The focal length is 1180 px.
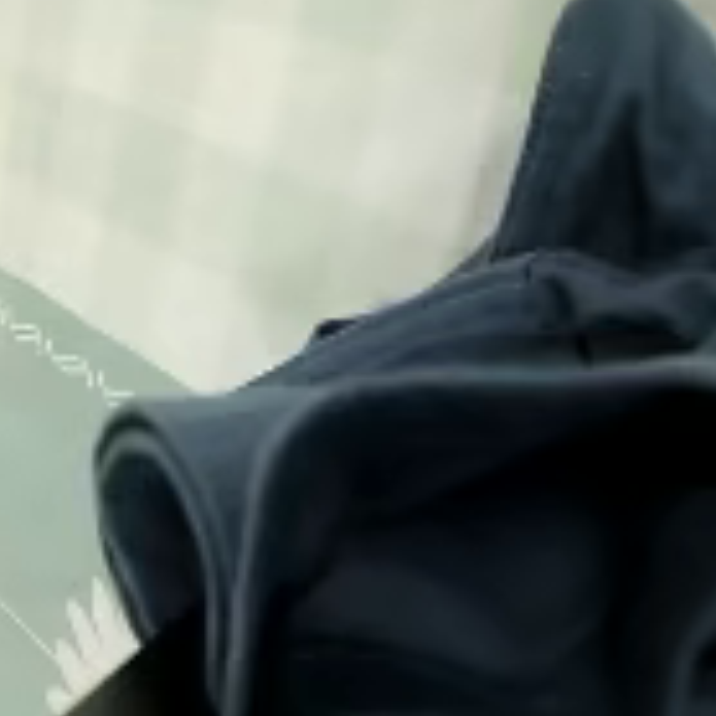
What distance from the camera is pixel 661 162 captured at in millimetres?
270

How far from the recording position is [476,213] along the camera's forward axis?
1.007 ft

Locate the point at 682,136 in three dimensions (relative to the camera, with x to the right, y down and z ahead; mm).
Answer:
(70, -48, 267)

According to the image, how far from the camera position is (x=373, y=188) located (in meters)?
0.33

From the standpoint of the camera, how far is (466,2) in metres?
0.31

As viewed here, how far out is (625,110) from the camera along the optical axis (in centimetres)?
27.6

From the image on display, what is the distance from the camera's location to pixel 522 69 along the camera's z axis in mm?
298

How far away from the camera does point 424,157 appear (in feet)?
1.05

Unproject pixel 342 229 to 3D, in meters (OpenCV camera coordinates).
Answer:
(-0.005, -0.037, 0.341)

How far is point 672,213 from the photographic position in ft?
0.88

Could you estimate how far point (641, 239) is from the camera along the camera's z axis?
0.28 meters
